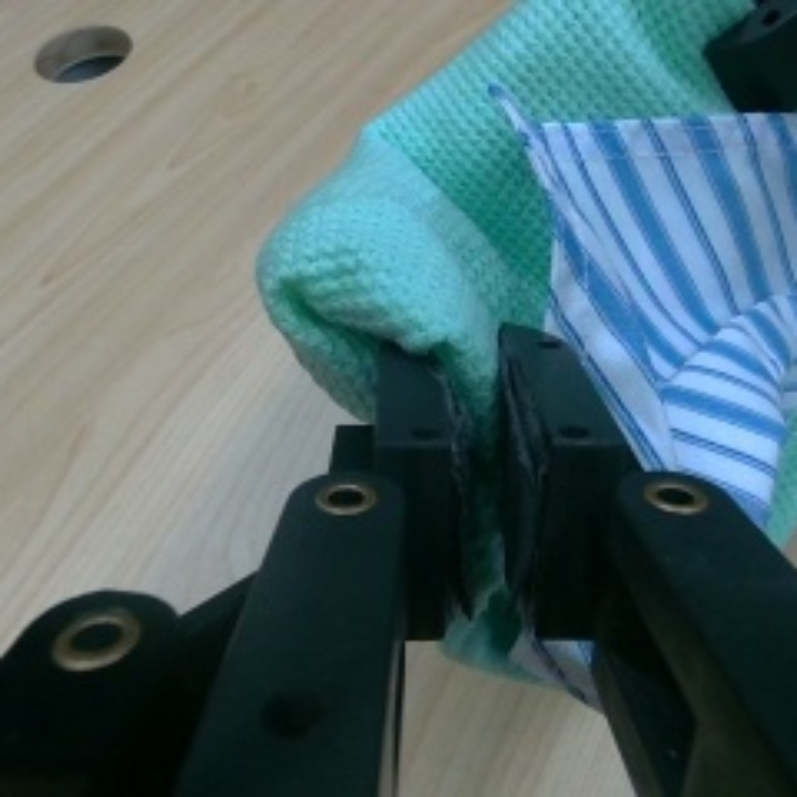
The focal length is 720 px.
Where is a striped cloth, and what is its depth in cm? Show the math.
Position in the image: (718, 273)
Endpoints: (677, 120), (767, 515)
Size in the image = sqrt((767 - 677)^2 + (515 - 120)^2) = 405 px
Real size ≈ 7.0 cm
Depth = focal length * real size / size in the image = 720 * 7.0 / 405 = 12.4 cm
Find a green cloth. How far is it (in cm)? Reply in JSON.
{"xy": [406, 257], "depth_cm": 10.1}
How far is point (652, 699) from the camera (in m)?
0.073
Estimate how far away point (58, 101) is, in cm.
34.6
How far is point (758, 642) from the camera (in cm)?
5.6
